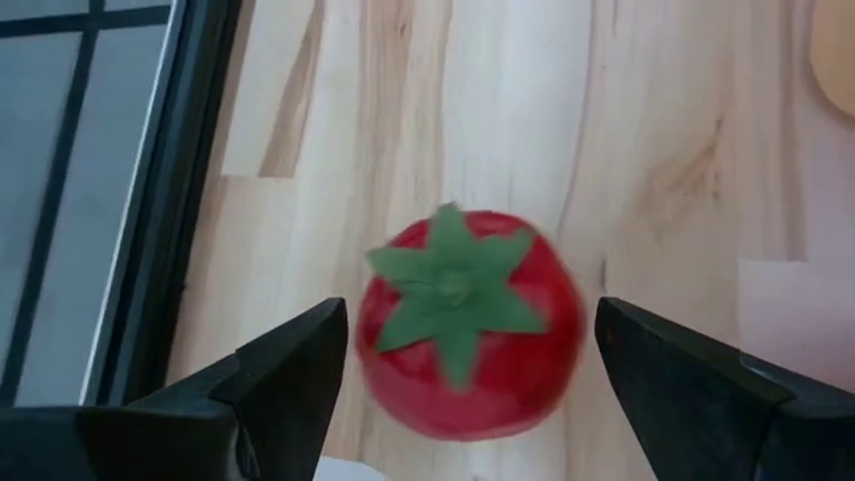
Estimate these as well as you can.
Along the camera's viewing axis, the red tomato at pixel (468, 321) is 10 cm out.
